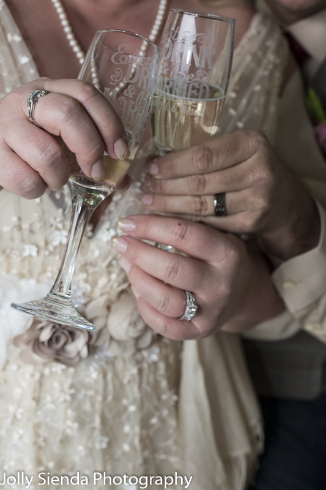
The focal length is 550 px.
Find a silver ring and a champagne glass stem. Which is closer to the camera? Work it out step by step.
Silver ring: pixel (33, 103), depth ≈ 33.3 cm
Champagne glass stem: pixel (74, 236), depth ≈ 39.5 cm
Depths: 33.3 < 39.5
Closer: silver ring
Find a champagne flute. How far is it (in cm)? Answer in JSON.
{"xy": [131, 102], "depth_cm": 36.1}
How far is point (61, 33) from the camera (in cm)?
53.2
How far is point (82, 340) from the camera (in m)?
0.479
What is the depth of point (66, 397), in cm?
49.1
